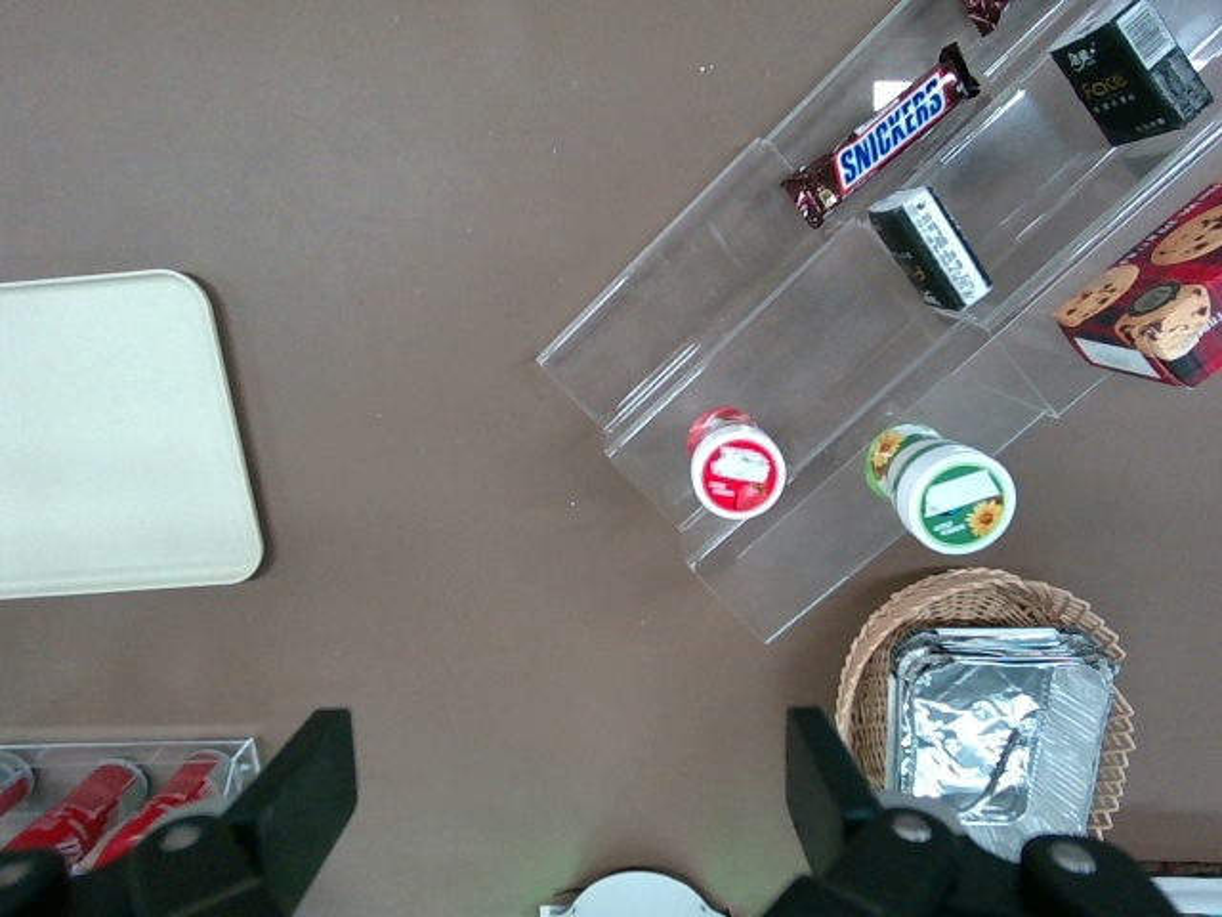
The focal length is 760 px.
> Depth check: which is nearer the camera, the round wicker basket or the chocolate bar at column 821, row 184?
chocolate bar
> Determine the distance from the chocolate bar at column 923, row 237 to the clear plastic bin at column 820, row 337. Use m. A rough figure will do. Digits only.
0.16
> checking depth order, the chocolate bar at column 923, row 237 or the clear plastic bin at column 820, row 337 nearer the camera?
chocolate bar
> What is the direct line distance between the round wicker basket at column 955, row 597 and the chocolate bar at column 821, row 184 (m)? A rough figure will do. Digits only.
0.34
